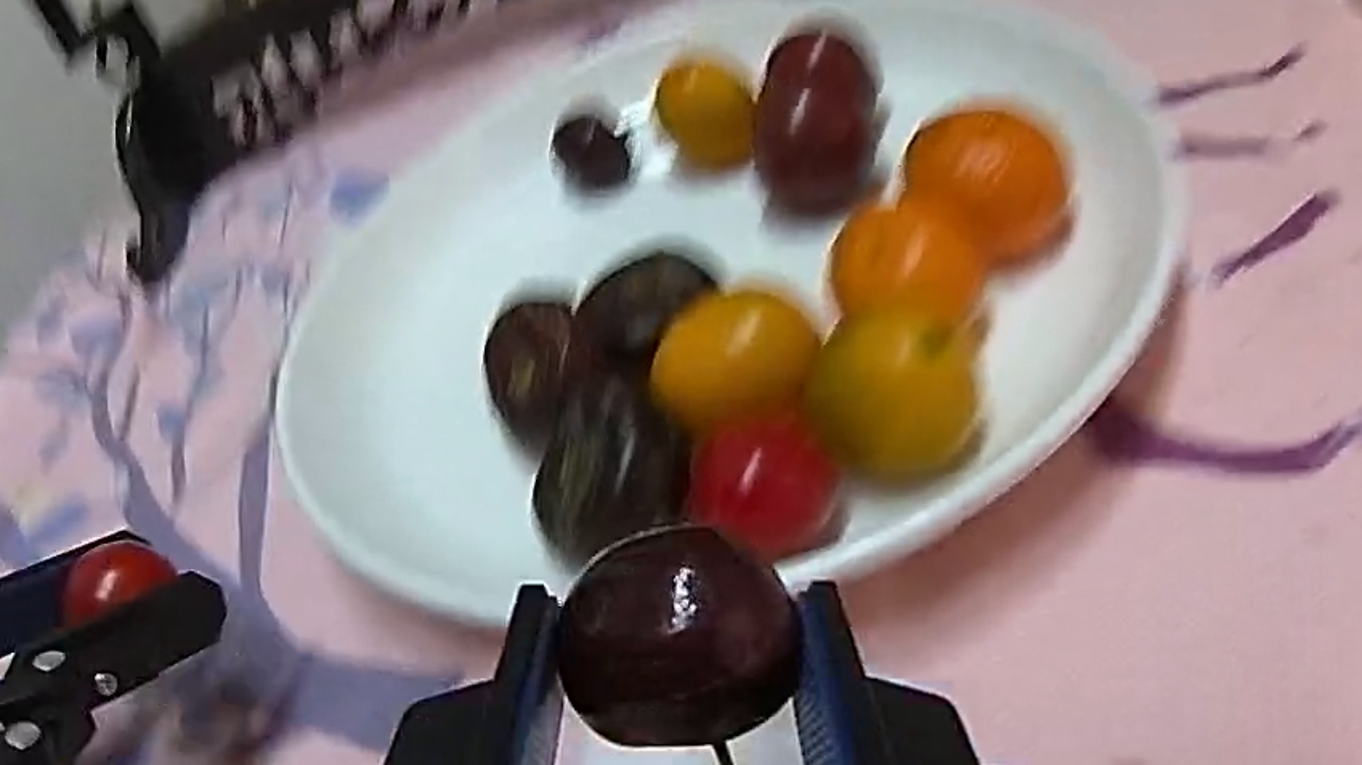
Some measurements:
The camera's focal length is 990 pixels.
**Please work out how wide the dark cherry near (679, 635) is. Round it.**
3 cm

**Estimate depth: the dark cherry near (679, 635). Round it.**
11 cm

